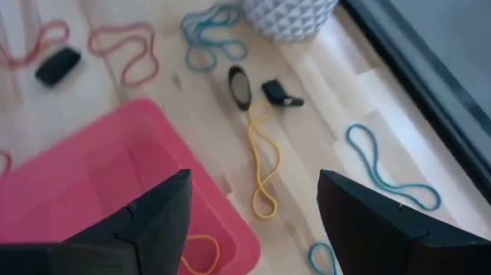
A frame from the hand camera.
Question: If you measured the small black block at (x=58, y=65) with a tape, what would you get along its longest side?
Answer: Approximately 5.4 centimeters.

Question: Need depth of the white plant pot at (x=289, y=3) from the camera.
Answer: Roughly 33.7 centimeters.

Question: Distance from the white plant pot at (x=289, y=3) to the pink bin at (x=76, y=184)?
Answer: It's about 31.2 centimeters.

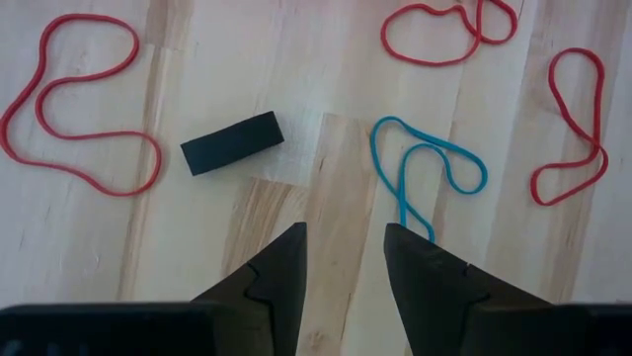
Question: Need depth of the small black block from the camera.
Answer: Roughly 17.5 centimeters.

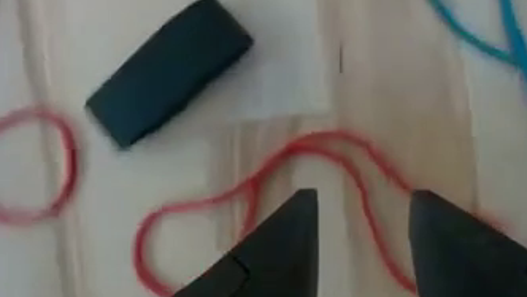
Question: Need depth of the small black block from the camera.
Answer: Roughly 15.4 centimeters.

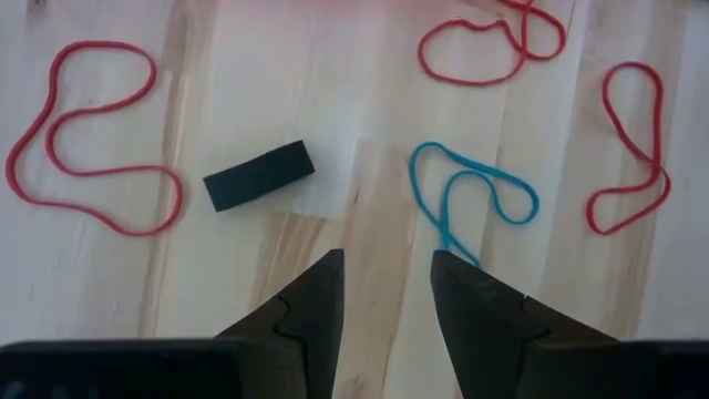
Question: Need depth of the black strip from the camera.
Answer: Roughly 18.1 centimeters.

